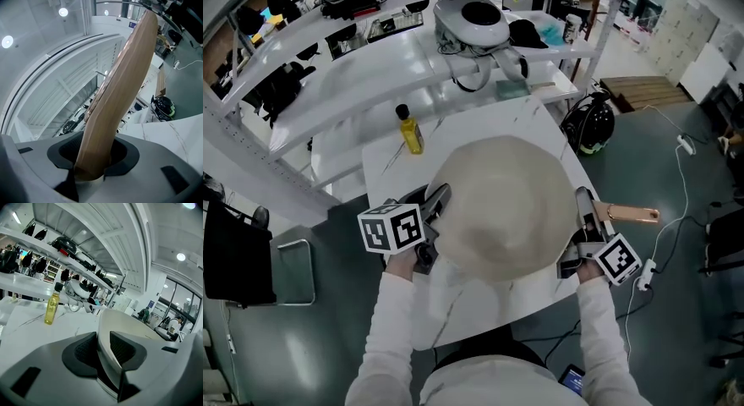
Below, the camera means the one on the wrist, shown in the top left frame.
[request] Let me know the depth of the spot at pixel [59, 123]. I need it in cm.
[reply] about 106.4 centimeters
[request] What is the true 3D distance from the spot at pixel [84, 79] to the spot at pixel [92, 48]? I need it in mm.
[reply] about 1370 millimeters
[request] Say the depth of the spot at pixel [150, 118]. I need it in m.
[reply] about 1.263 meters
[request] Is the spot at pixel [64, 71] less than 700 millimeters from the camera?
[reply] no
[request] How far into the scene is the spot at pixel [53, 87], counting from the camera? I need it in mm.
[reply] about 1480 millimeters
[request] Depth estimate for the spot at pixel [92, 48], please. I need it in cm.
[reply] about 150.1 centimeters
